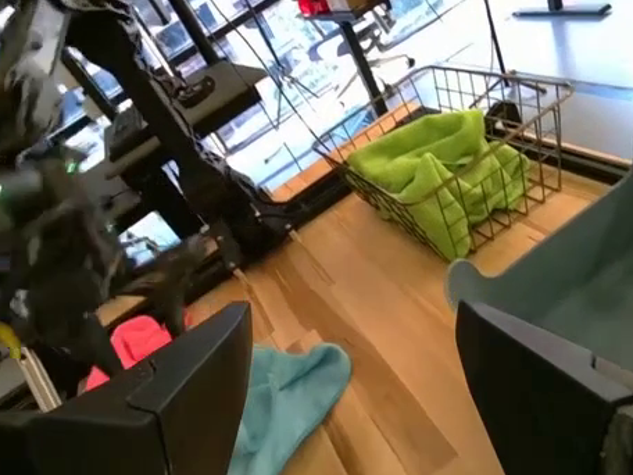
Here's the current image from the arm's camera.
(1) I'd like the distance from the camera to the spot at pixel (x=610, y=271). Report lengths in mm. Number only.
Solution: 413
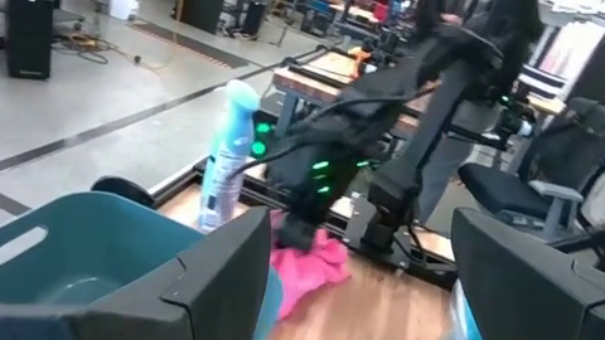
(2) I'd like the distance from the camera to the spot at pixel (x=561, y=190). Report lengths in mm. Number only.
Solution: 1904
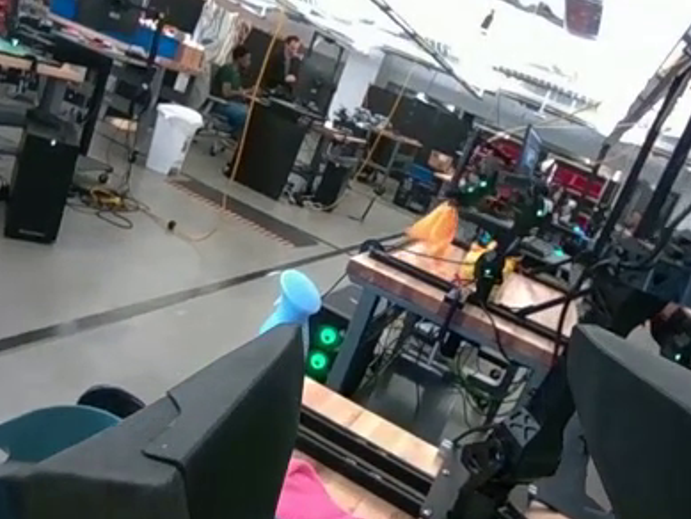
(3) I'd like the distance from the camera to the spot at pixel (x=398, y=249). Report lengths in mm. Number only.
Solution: 2144
